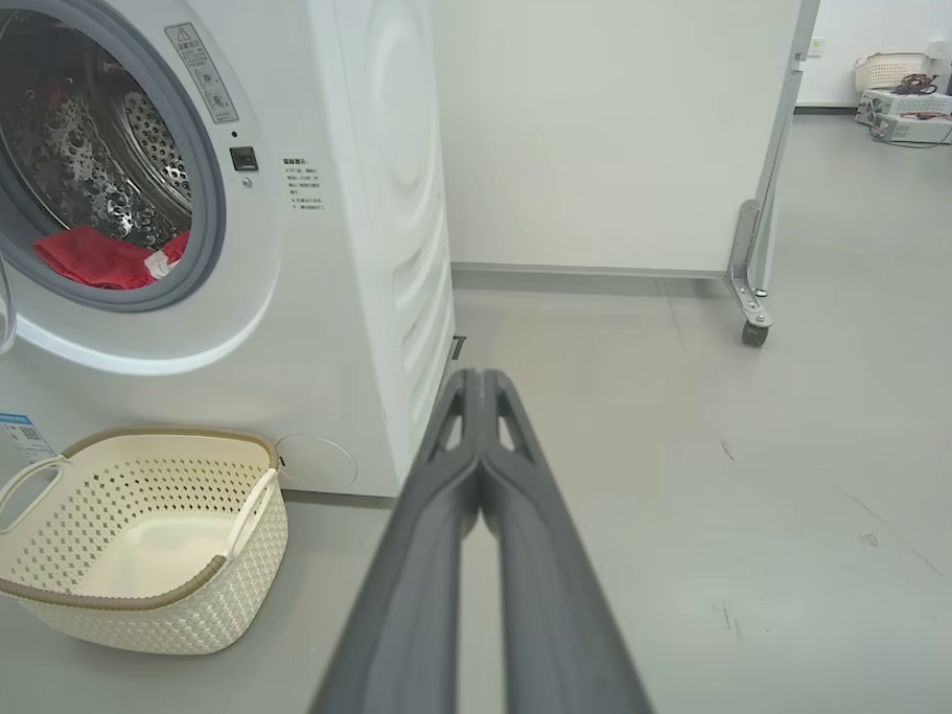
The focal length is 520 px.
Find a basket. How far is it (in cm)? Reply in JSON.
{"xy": [137, 555], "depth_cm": 65.1}
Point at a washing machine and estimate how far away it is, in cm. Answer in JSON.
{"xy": [225, 106], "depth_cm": 42.8}
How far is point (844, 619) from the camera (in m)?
0.553
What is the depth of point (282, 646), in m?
0.559
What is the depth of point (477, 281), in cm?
122.9
